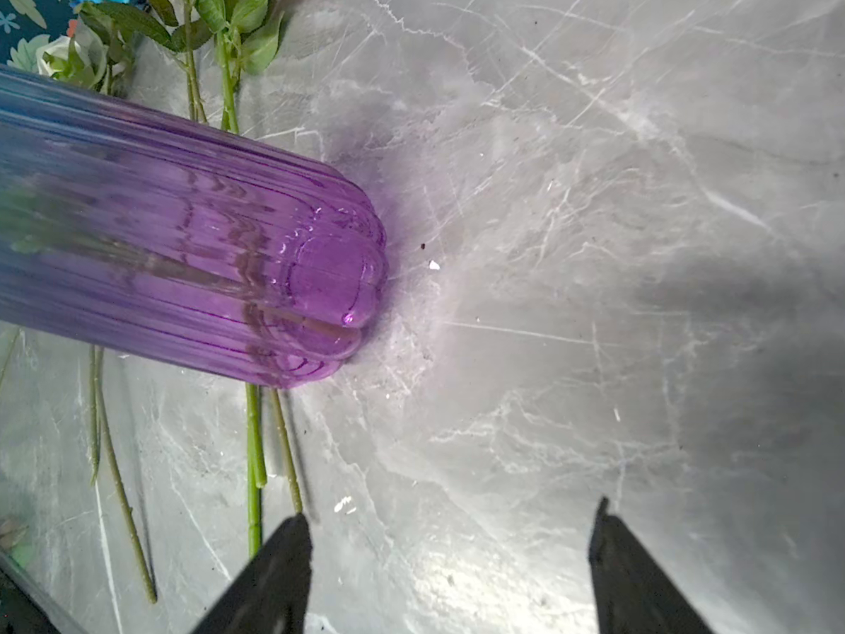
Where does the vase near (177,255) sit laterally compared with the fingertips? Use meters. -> Approximately 0.097 m left.
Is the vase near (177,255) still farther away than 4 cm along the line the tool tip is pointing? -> yep
